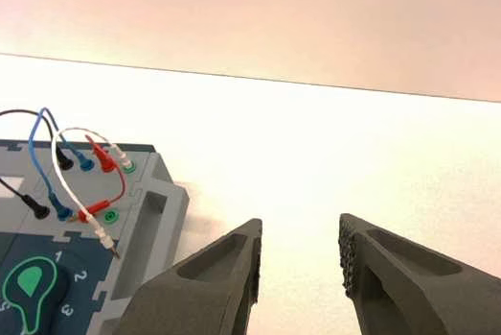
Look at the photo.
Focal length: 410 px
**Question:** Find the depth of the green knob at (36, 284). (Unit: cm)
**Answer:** 32 centimetres or so.

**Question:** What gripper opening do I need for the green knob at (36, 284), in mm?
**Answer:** roughly 46 millimetres

